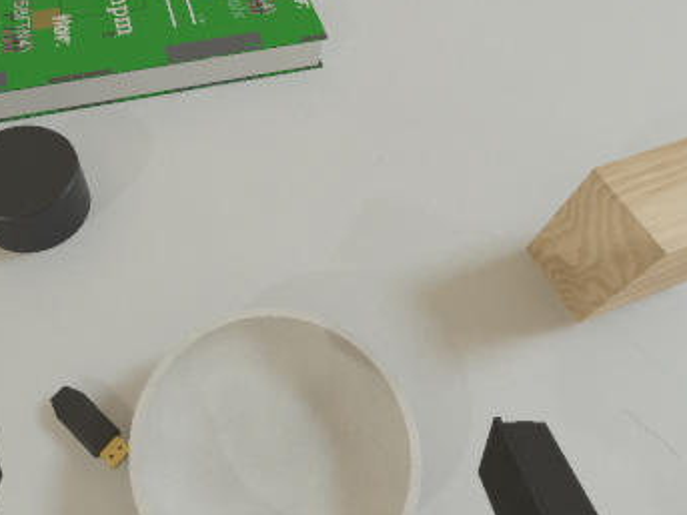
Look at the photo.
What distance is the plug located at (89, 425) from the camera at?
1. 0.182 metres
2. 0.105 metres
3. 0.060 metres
1
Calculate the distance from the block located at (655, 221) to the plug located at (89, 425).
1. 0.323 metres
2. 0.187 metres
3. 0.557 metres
2
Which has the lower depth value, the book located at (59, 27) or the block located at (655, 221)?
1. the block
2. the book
1
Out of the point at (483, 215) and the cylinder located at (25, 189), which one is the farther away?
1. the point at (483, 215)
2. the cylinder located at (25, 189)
1
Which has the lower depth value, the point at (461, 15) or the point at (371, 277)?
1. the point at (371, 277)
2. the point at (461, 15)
1
